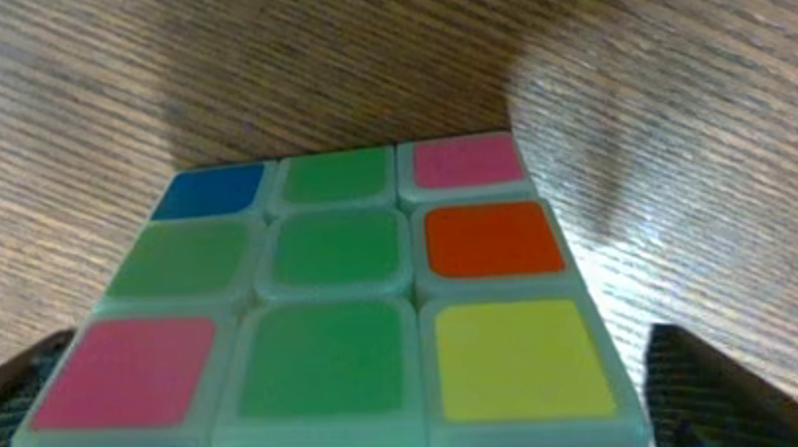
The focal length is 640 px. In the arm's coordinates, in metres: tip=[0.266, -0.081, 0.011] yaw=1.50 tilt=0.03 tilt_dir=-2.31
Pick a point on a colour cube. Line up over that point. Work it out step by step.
Colour cube: pixel (339, 260)
Going straight down, the gripper lands at: (351, 274)
Gap right in the image ≈ -0.001 m
Gap up in the image ≈ 0.025 m
Image right, in the arm's axes = (cos(yaw), sin(yaw)) = (cos(1.50), sin(1.50)) = (0.071, 0.997)
Image up, in the arm's axes = (-sin(yaw), cos(yaw)) = (-0.997, 0.071)
Move = gap right * image right + gap up * image up = -0.001 * (0.071, 0.997) + 0.025 * (-0.997, 0.071) = (-0.025, 0.001) m
Goal = tip + move = (0.266, -0.081) + (-0.025, 0.001) = (0.241, -0.080) m
Distance to move = sqrt((-0.025)^2 + 0.001^2) = 0.025 m
Lined up to begin with (within 0.02 m)? 0.025 >= 0.02, so no
